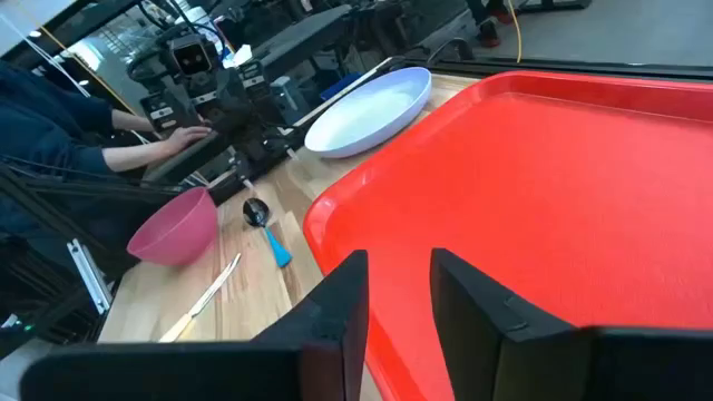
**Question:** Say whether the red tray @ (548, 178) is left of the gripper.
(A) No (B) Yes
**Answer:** (A)

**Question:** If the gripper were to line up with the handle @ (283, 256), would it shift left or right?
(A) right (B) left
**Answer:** (B)

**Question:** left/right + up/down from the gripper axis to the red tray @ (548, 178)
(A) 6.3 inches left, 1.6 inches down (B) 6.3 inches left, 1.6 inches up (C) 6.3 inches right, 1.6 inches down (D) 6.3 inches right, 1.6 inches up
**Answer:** (C)

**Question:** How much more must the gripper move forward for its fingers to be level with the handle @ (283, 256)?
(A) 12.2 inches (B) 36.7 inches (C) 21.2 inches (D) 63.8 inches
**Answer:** (A)

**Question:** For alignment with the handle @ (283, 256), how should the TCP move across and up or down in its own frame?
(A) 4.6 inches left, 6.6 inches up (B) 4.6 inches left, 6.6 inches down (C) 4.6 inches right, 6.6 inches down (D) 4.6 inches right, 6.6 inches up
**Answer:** (B)

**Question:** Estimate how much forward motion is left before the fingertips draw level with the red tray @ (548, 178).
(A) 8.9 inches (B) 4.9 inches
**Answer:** (A)

